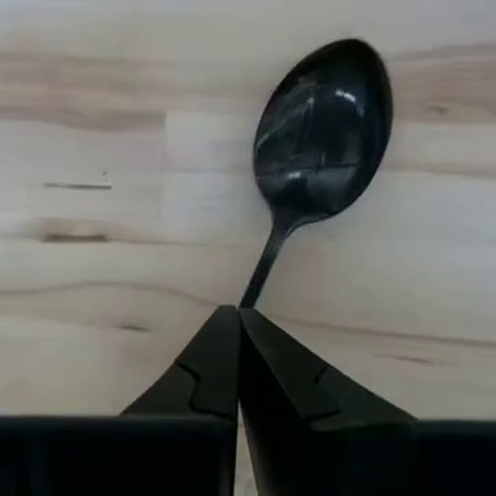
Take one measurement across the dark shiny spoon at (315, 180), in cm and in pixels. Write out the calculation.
True size: about 3.9 cm
Edge pixels: (254, 150), (355, 200)
Size in the image = sqrt((355 - 254)^2 + (200 - 150)^2) = 113 px
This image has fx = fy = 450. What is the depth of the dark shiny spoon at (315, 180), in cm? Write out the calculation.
Distance = focal length * true size / size in the image = 450 * 3.9 / 113 = 15.5 cm
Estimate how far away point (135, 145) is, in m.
0.174
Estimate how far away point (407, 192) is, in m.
0.161
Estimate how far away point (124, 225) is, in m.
0.178
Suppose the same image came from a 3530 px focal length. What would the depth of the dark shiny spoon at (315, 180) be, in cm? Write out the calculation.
Distance = focal length * true size / size in the image = 3530 * 3.9 / 113 = 121.8 cm
